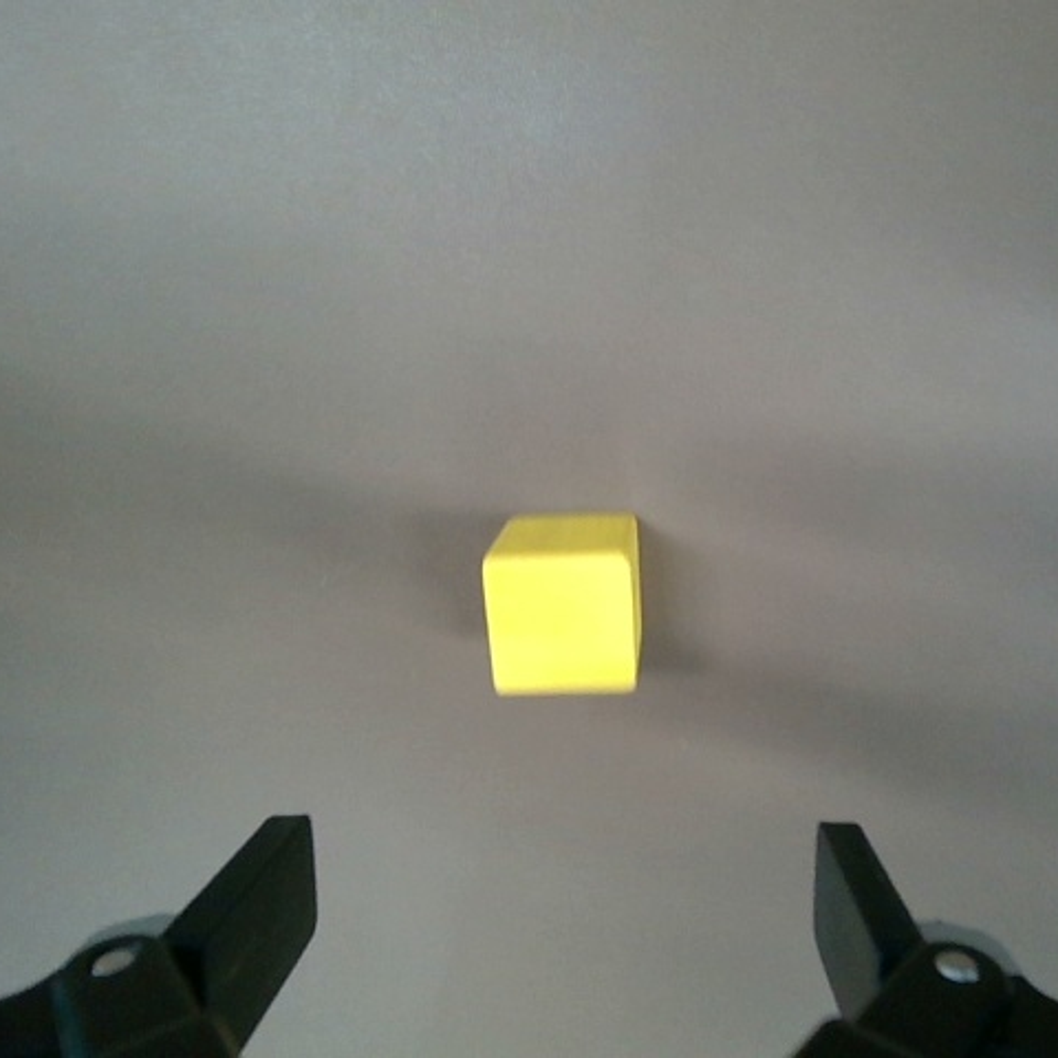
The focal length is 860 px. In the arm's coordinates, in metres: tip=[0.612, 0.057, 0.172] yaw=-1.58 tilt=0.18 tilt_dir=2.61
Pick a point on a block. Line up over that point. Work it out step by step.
Block: pixel (563, 602)
Going straight down, the gripper lands at: (626, 613)
Error right in the picture ≈ -0.021 m
Error up in the picture ≈ 0.004 m
Picture right, in the arm's axes = (cos(yaw), sin(yaw)) = (cos(-1.58), sin(-1.58)) = (-0.009, -1.000)
Picture up, in the arm's axes = (-sin(yaw), cos(yaw)) = (1.000, -0.009)
Move = error right × picture right + error up × picture up = -0.021 × (-0.009, -1.000) + 0.004 × (1.000, -0.009) = (0.004, 0.021) m
Goal = tip + move = (0.612, 0.057) + (0.004, 0.021) = (0.616, 0.078) m
Distance to move = √(0.004² + 0.021²) = 0.021 m
Already lined up (within 0.02 m)? 0.021 ≥ 0.02, so no
